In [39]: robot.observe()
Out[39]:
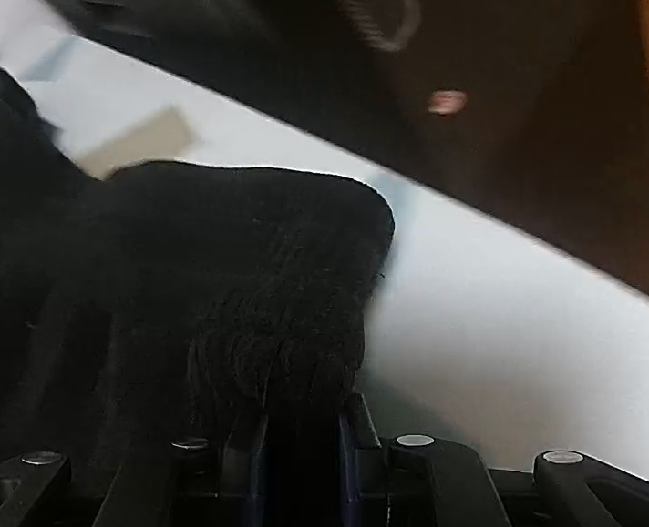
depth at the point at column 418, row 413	0.212 m
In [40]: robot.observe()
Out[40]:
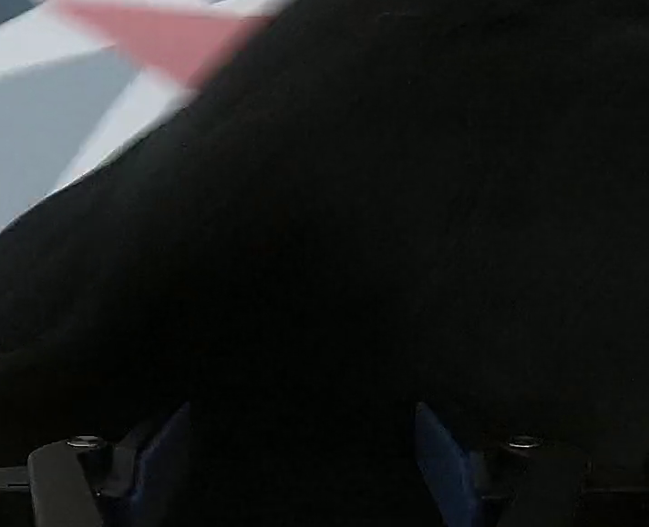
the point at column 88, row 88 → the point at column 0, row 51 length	0.076 m
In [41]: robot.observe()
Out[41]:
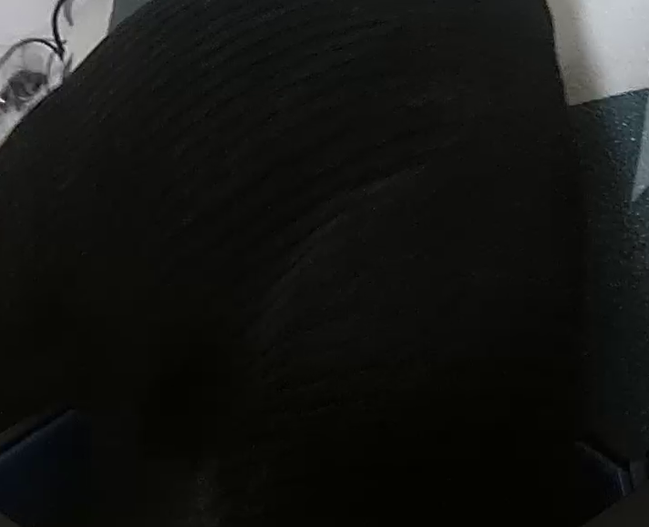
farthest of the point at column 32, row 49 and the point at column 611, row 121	the point at column 32, row 49
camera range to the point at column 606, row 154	0.168 m
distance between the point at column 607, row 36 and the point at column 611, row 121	0.029 m
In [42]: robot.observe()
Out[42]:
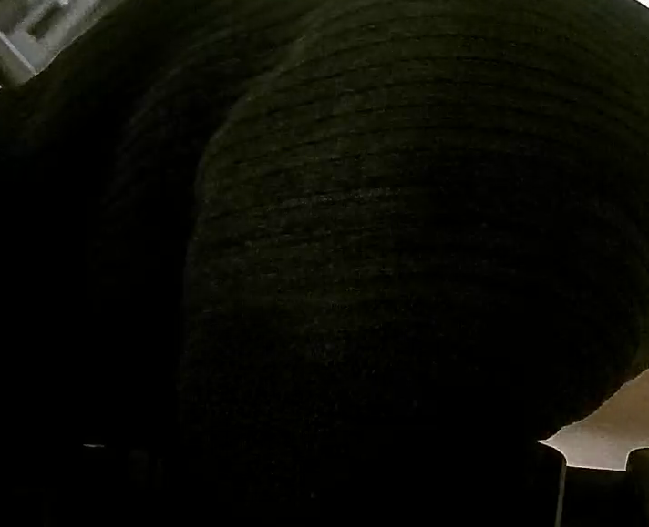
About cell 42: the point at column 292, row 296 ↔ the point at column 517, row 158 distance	0.032 m
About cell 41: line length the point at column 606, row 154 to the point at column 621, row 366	0.056 m
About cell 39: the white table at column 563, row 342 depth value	0.204 m
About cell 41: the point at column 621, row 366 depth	0.147 m
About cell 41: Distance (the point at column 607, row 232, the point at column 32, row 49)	0.743 m
